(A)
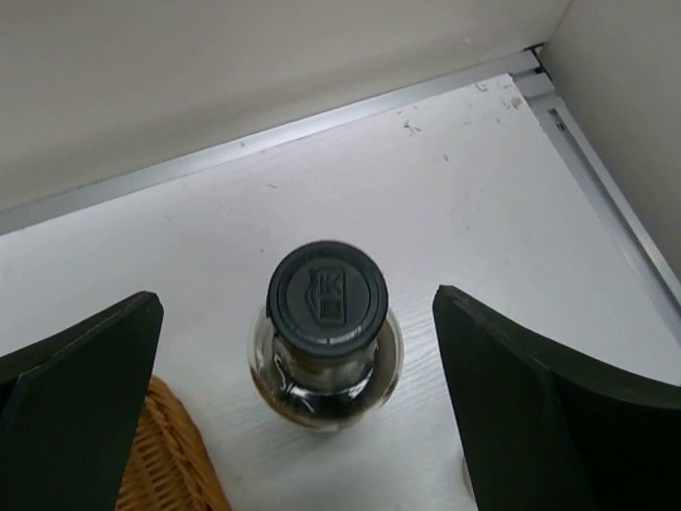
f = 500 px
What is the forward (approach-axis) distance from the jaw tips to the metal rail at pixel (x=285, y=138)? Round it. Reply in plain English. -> Close to 27 centimetres.
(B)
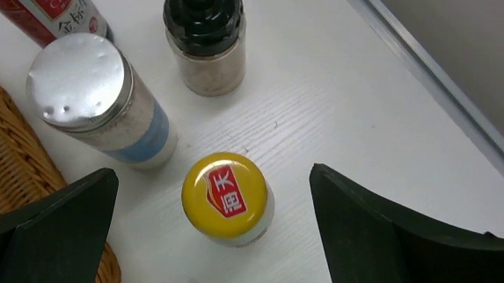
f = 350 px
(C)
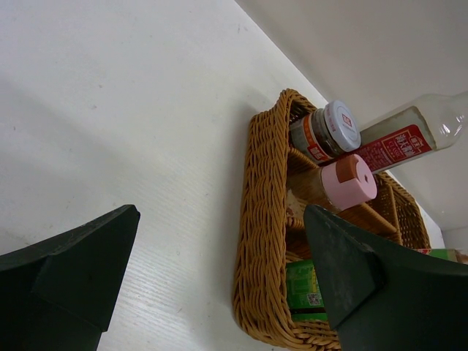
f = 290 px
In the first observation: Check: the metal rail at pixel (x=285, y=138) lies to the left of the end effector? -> yep
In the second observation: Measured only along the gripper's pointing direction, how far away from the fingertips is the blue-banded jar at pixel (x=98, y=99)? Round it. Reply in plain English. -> Estimated 5 centimetres.
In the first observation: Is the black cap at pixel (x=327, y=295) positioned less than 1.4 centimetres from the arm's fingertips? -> nope
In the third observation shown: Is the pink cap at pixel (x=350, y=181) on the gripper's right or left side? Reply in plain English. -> From what I can see, right.
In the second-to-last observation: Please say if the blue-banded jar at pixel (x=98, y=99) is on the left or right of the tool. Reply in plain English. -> Left, judging by the image.
